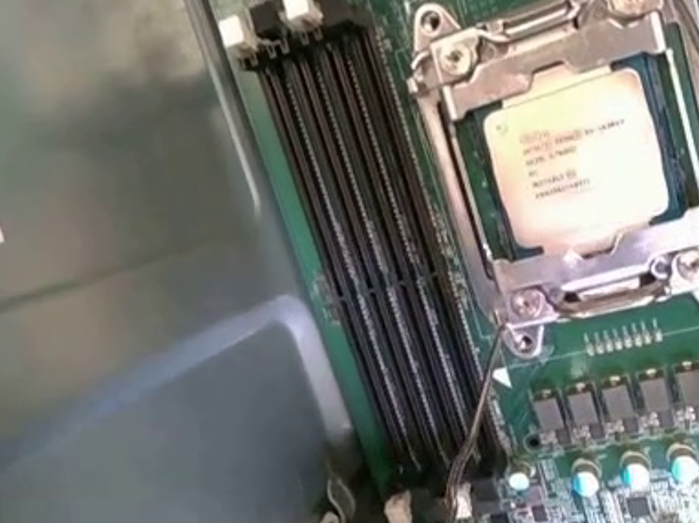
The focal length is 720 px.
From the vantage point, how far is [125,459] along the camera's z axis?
0.150 m

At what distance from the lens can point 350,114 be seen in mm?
214

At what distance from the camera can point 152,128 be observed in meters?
0.191

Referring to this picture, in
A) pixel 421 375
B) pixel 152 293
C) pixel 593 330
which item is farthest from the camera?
pixel 421 375

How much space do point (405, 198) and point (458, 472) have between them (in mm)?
85

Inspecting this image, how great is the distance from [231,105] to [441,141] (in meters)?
0.065

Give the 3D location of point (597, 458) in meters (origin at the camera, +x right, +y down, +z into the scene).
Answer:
(0.075, 0.059, 0.207)

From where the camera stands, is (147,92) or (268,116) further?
(268,116)

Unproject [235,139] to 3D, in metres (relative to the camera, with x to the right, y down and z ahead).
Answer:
(-0.033, -0.036, 0.224)

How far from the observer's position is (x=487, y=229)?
20.6 centimetres

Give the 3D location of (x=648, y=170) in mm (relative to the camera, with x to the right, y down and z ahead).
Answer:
(77, -23, 181)

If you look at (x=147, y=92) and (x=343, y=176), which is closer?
(x=147, y=92)

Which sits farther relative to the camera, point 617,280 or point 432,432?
point 432,432

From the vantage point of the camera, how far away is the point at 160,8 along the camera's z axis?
20.9 cm

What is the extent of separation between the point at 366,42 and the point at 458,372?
9.9cm

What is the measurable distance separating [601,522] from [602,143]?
0.116 metres

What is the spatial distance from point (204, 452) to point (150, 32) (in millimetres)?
110

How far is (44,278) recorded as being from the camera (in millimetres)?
146

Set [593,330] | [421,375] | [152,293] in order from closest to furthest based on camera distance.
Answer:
[152,293], [593,330], [421,375]

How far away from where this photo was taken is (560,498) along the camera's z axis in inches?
8.45

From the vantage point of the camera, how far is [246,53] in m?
0.209

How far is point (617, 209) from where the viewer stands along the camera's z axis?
0.610ft

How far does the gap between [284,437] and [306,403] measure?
0.019m
